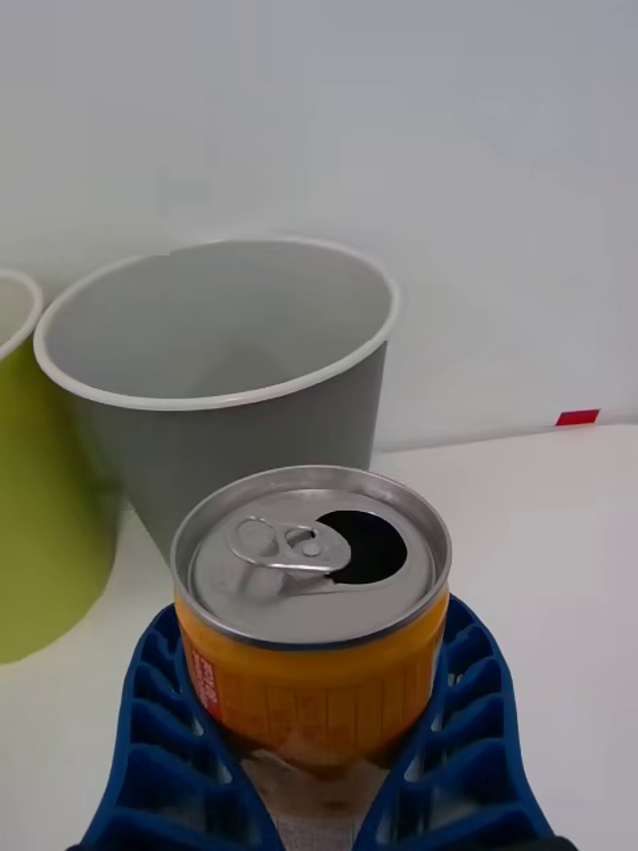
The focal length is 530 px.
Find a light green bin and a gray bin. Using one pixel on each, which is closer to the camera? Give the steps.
Light green bin: at (56, 524), depth ≈ 35.0 cm
Gray bin: at (180, 379), depth ≈ 41.3 cm
Compare the depths: 35.0 < 41.3
Closer to the camera: light green bin
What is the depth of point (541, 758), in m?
0.313
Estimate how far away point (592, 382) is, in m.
0.520
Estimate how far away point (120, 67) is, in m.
0.311
